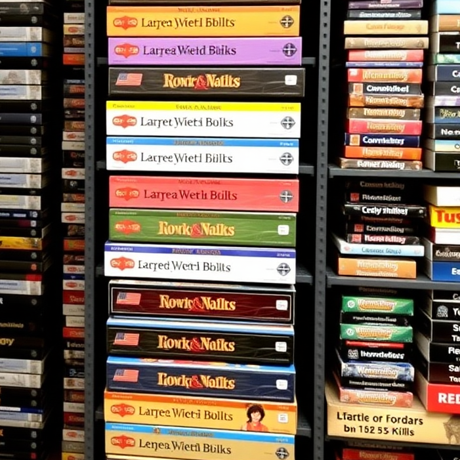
How big is the yellow box at pixel (x=203, y=20) along its longest side? Use a full sentence.
At full length, the yellow box at pixel (x=203, y=20) measures close to 29 cm.
